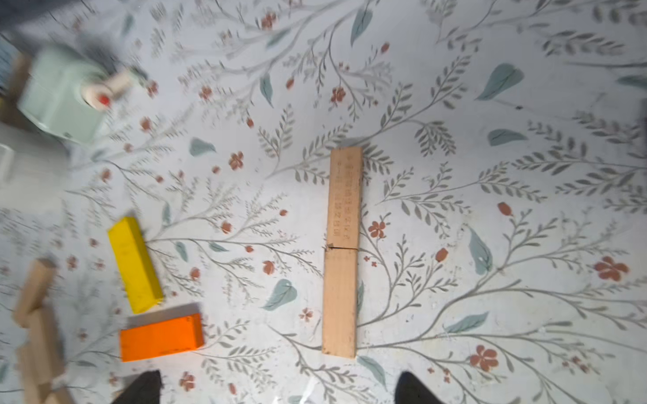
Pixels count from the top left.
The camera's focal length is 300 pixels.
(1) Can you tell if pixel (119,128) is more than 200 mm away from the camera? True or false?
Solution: True.
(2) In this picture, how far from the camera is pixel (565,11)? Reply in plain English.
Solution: The image puts pixel (565,11) at a depth of 245 mm.
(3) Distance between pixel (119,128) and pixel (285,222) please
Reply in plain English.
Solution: The real-world distance between pixel (119,128) and pixel (285,222) is approximately 238 mm.
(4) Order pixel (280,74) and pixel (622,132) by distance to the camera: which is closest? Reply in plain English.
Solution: When pixel (280,74) and pixel (622,132) are compared by distance to the camera, the closer is pixel (622,132).
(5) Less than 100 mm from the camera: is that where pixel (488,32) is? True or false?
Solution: False.
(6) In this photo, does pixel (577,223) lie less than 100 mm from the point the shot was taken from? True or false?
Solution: False.
